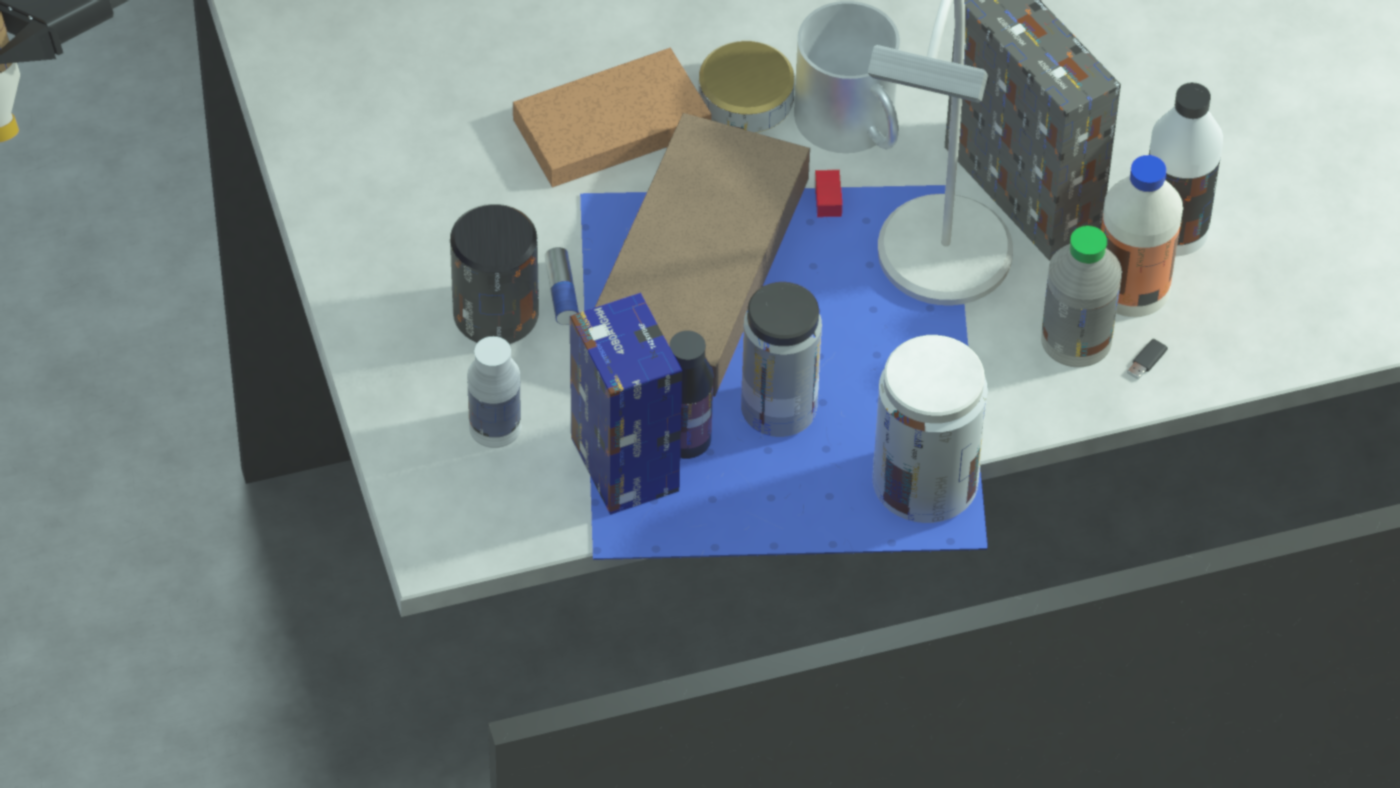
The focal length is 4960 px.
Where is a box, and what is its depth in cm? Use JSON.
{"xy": [607, 116], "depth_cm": 436.2}
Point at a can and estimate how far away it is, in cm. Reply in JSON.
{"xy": [747, 85], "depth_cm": 437.4}
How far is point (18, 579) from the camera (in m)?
5.029
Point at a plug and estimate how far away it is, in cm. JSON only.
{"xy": [1147, 358], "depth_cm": 423.5}
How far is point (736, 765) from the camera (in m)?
3.741
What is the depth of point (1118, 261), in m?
4.186
